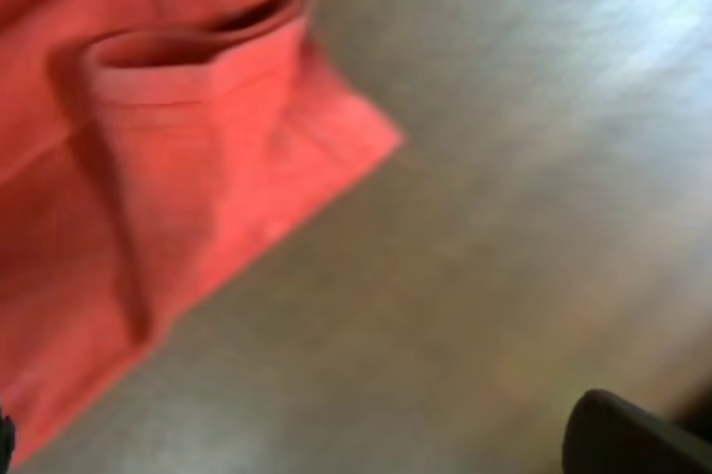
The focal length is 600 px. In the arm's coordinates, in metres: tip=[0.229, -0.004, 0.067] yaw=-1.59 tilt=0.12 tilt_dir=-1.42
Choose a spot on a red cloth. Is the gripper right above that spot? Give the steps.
Red cloth: at (34, 117)
Spot straight below the gripper: (256, 229)
Gap right in the picture ~ -0.049 m
Gap up in the picture ~ 0.033 m
Picture right, in the arm's axes = (cos(yaw), sin(yaw)) = (cos(-1.59), sin(-1.59)) = (-0.019, -1.000)
Picture up, in the arm's axes = (-sin(yaw), cos(yaw)) = (1.000, -0.019)
Move = gap right * picture right + gap up * picture up = -0.049 * (-0.019, -1.000) + 0.033 * (1.000, -0.019) = (0.034, 0.048) m
Target = tip + move = (0.229, -0.004) + (0.034, 0.048) = (0.263, 0.044) m
Distance to move = sqrt(0.034**2 + 0.048**2) = 0.059 m
Lined up (within 0.02 m)? 0.059 >= 0.02, so no
